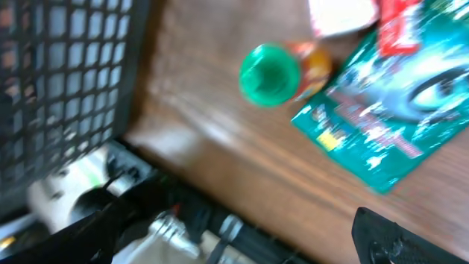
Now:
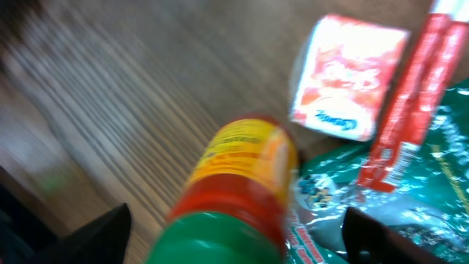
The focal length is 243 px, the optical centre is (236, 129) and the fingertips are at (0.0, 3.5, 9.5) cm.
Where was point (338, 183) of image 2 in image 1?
[374, 63]
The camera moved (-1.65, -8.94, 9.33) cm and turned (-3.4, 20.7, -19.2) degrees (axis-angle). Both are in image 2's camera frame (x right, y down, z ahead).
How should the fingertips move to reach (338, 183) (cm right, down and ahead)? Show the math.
Same point in image 1: (374, 63)
Lens distortion: small
With the camera's turn undone = (374, 63) rotated by (3.4, -20.7, 19.2) degrees = (290, 87)
Shift in y = 87 − 183 = -96 px
Pixels from centre = 87 − 129 = -42 px
Depth = (focal length × move down − pixels from centre × move ahead) ÷ shift = (243 × (-8.94) − (-42) × 9.33) ÷ (-96) = (-2172.42 − (-391.86)) ÷ (-96) = -1780.56 ÷ (-96) = 18.5 cm
Right of the camera = (x − centre x) × depth ÷ focal length = (338 − 236) × 18.5 ÷ 243 = 7.8 cm
Down from the camera = (y − centre y) × depth ÷ focal length = (183 − 129) × 18.5 ÷ 243 = 4.1 cm
Offset = (right, down, depth) − fingertips = (7.8, 4.1, 18.5) − (0.0, 3.5, 9.5) = (7.8, 0.6, 9.0) cm
If I closed now, would that point be between the fingertips? no
